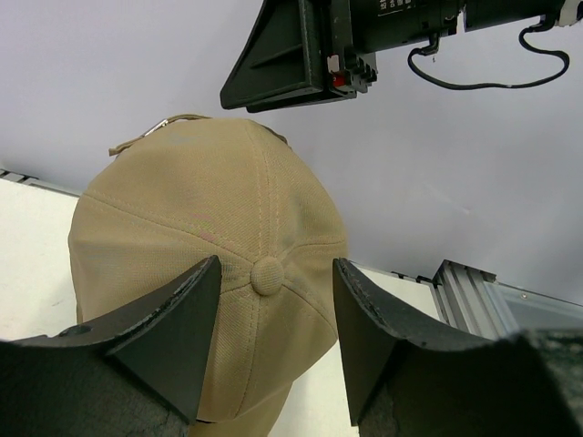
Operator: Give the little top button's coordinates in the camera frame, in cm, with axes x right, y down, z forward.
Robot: [-1.0, 2.1, 16.1]
